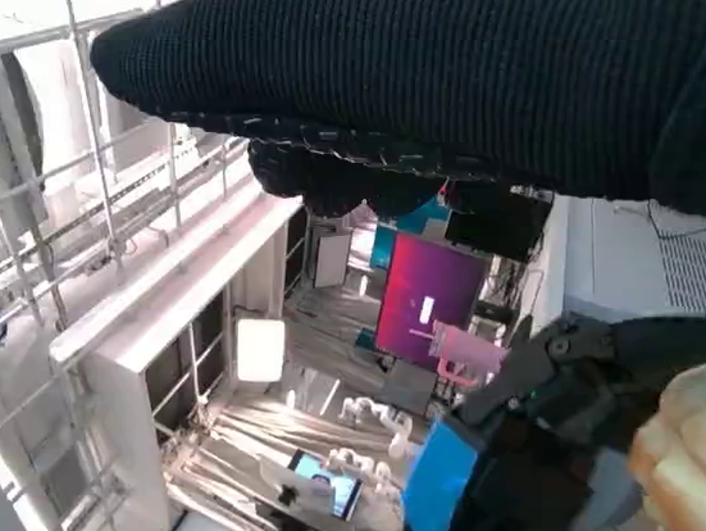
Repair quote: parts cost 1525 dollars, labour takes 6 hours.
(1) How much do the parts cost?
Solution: 1525 dollars
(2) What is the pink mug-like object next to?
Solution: It is next to the screen with the purple and red display.
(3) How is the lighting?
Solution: It is bright and uneven, with the left side washed out by strong light.
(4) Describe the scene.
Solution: A cluttered indoor workspace is seen at a tilted angle, with a dark ribbed fabric item across the top and black gripper parts at the lower right. Behind them are a screen with a purple and red display, a pink mug-like object and small white robot arms. White wire mesh runs along the left side.
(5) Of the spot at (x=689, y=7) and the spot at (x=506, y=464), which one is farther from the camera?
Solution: The spot at (x=506, y=464)
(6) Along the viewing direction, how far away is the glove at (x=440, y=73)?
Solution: 10.1 cm
